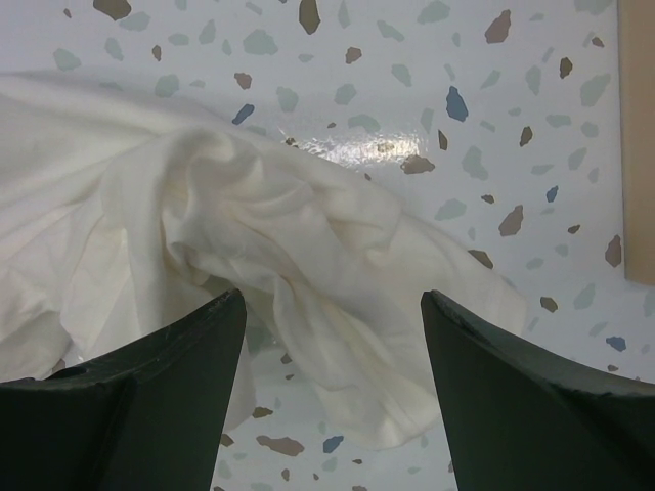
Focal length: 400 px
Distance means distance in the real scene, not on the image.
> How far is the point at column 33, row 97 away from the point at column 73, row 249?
About 7.5 cm.
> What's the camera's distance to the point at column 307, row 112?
I'd estimate 24.1 cm.
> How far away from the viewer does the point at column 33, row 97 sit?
Maybe 18.4 cm.
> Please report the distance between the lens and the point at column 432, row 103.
Roughly 24.6 cm.
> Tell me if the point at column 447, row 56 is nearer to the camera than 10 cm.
Nope.
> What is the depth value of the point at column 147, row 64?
Close to 23.2 cm.
